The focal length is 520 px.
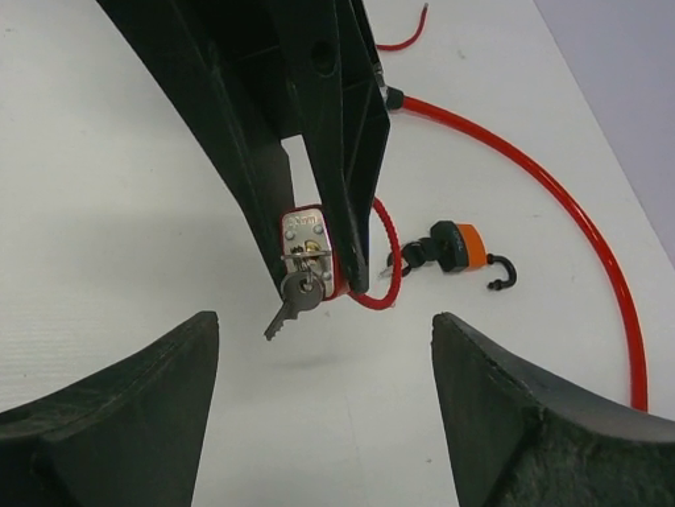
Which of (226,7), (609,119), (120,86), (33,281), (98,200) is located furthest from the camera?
(609,119)

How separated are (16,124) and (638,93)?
0.686 m

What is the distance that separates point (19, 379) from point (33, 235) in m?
0.097

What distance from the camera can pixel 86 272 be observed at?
33.7 cm

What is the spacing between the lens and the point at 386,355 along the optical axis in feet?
1.308

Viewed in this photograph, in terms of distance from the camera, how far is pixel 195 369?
0.401 feet

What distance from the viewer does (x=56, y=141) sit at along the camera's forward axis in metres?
0.374

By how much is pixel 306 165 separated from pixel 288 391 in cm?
20.2

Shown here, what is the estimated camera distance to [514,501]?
8.3 cm

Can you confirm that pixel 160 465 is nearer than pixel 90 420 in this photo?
No

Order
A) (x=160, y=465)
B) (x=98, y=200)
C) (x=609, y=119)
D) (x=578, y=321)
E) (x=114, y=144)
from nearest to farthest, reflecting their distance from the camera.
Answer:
(x=160, y=465) < (x=98, y=200) < (x=114, y=144) < (x=578, y=321) < (x=609, y=119)

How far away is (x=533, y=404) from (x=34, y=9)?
499 millimetres

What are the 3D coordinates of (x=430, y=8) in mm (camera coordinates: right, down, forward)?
(120, -318, 675)

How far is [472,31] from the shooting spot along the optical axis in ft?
2.264

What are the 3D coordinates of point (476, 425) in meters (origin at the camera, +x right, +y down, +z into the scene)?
(0.028, 0.035, 0.104)

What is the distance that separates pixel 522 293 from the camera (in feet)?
1.610

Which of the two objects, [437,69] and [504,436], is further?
[437,69]

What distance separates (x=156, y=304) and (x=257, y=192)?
8.02 inches

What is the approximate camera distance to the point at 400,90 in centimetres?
52.6

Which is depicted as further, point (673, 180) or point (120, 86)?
point (673, 180)

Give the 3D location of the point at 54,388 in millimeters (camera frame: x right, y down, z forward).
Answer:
(-167, 80, 298)

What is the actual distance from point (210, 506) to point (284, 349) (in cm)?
11.2

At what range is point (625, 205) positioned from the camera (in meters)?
0.636
